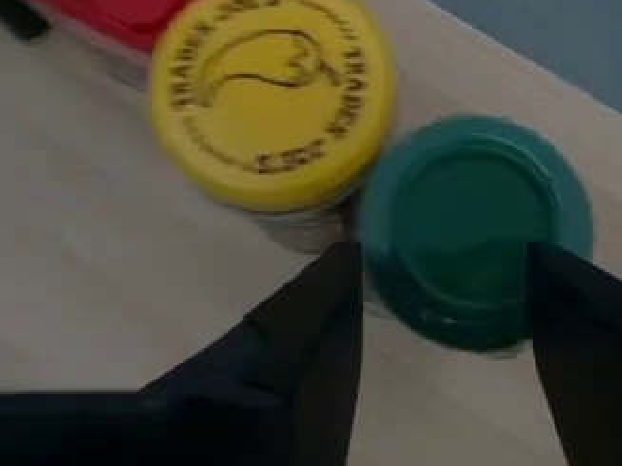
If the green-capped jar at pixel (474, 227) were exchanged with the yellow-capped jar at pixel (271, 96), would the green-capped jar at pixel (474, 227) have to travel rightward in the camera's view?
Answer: no
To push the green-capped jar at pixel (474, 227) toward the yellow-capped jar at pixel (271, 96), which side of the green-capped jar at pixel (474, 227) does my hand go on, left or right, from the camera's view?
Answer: right
